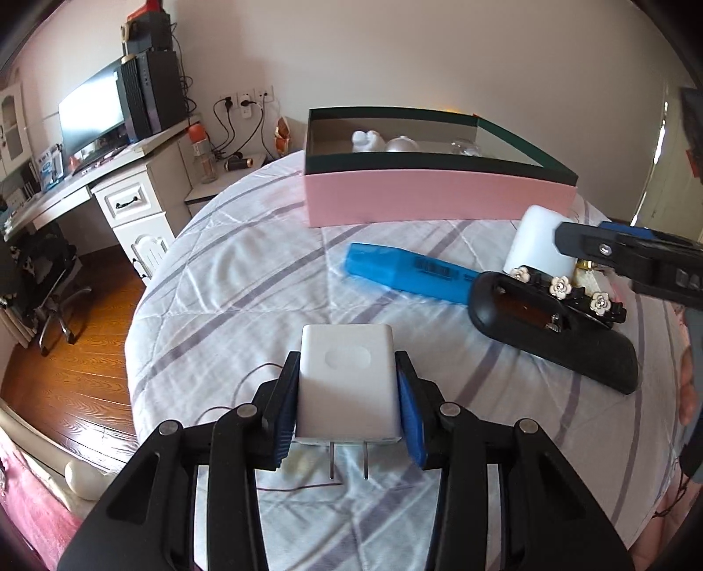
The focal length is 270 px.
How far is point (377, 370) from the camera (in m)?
0.10
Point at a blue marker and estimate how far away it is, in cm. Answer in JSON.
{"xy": [404, 270], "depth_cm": 15.6}
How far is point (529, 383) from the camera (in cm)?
11.2
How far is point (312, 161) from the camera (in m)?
0.18
